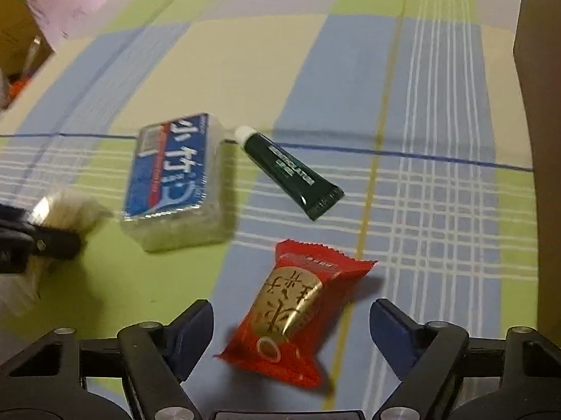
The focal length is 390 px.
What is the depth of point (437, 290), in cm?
17.2
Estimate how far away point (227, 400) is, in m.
0.160
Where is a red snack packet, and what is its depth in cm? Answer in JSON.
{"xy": [280, 334], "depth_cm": 14.7}
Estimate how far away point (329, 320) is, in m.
0.174
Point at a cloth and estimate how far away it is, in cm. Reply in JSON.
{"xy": [369, 54], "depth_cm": 28.1}
